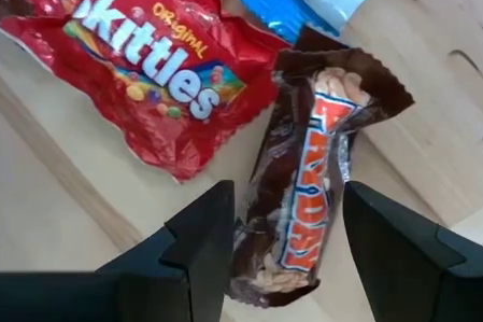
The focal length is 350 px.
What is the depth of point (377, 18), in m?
0.11
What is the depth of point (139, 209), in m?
0.14
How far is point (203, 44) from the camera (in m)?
0.11
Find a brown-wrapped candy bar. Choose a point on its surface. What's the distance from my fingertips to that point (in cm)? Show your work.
Where the fingertips would meet: pixel (299, 200), depth ≈ 10.9 cm
Brown-wrapped candy bar: pixel (342, 94), depth ≈ 9.7 cm
Ahead = object depth - fingertip depth = 9.7 - 10.9 = -1.2 cm
Right of the fingertips ≈ 1.1 cm
Down from the fingertips ≈ -3.1 cm
Total distance = sqrt(ahead^2 + right^2 + down^2) = sqrt((-1.2)^2 + 1.1^2 + (-3.1)^2) = 3.5 cm
